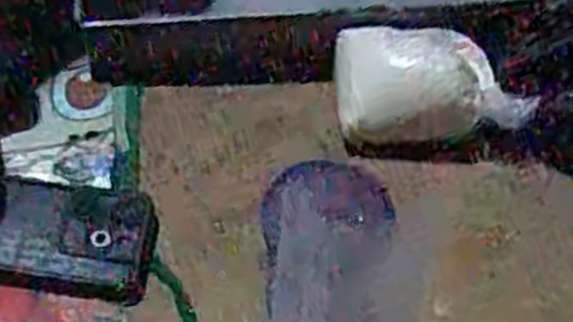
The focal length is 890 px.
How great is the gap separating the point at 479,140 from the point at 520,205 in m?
0.05

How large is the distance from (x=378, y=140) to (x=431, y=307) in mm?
128

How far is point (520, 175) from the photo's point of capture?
661mm

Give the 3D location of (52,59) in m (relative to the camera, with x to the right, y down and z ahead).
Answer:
(-0.177, -0.077, 0.664)

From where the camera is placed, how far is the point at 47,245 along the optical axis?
59.2 cm

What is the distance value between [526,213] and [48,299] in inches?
13.36

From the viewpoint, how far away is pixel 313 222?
0.62 m

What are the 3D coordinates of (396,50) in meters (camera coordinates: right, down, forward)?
(0.077, -0.079, 0.656)

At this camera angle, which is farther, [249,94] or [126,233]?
[249,94]

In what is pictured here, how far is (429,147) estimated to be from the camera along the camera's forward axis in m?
0.67

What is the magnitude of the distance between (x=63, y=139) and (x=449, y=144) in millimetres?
280

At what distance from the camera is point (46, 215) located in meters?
0.60

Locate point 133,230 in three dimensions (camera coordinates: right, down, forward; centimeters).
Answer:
(-10.4, 4.7, 60.0)

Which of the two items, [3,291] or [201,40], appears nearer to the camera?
[3,291]

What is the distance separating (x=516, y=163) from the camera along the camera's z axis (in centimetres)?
66.2

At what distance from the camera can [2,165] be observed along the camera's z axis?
24.90 inches

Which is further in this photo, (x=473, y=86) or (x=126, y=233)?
(x=473, y=86)

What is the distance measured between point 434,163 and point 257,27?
16.9cm

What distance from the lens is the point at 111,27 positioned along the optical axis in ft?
2.15

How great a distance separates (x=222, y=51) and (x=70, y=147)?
14.7cm

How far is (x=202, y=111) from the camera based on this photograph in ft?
2.17
